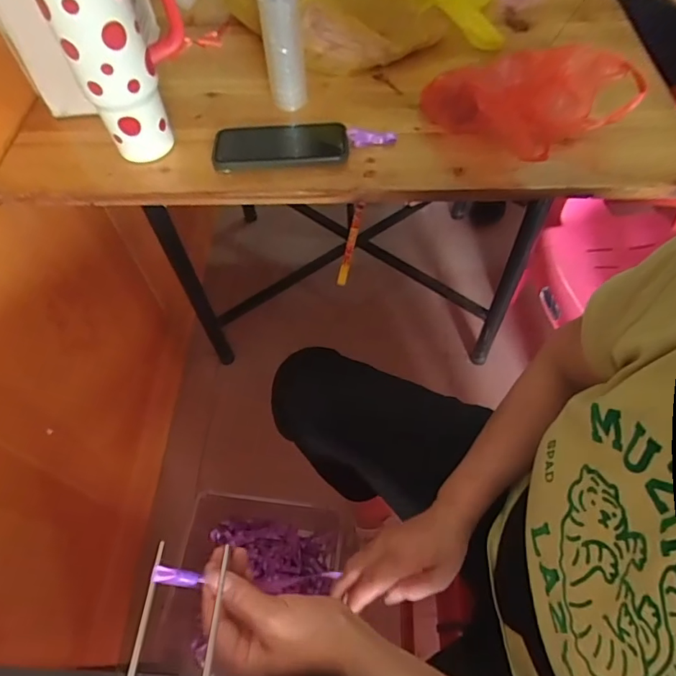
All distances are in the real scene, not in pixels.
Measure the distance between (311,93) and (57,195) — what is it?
35.9 cm

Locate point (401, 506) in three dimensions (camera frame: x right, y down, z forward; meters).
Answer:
(0.081, 0.213, 0.616)

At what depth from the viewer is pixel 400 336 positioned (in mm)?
1382

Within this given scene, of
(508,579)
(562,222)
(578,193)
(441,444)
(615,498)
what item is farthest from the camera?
(562,222)

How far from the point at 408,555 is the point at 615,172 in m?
0.502

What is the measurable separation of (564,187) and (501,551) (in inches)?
16.17

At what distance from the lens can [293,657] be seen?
32.8cm

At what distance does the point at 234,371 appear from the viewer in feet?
4.499

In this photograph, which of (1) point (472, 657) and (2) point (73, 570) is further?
(2) point (73, 570)

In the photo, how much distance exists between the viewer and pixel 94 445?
2.875 feet

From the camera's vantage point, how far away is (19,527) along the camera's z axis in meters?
0.680

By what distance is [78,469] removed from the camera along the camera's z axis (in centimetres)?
82.9

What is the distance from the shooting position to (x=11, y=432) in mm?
665

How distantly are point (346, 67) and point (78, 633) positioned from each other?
940mm

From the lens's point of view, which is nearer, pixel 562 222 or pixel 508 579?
pixel 508 579

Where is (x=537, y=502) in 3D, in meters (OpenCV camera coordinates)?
(0.153, 0.126, 0.374)

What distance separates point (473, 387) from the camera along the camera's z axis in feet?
4.615

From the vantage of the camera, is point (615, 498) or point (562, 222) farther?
point (562, 222)

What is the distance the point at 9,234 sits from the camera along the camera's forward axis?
0.624 meters

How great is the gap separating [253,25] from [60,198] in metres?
0.413

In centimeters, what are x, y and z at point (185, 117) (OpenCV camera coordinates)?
(-21.1, -30.5, 67.4)

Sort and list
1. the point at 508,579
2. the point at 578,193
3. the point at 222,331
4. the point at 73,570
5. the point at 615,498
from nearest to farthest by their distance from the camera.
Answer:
the point at 615,498 → the point at 508,579 → the point at 578,193 → the point at 73,570 → the point at 222,331

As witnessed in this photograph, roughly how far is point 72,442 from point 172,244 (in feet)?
1.331
